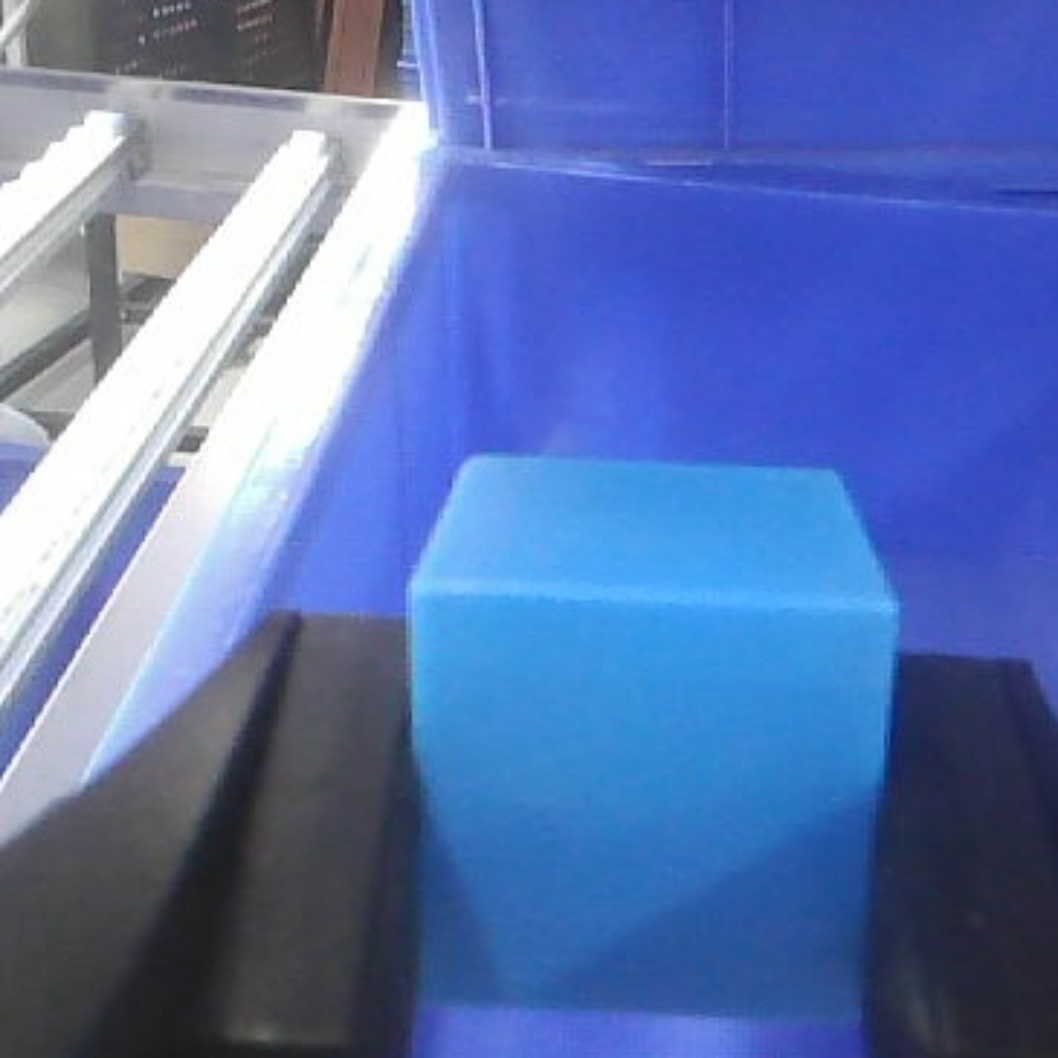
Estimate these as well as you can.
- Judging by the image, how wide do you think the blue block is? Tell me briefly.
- Maybe 3.3 cm.
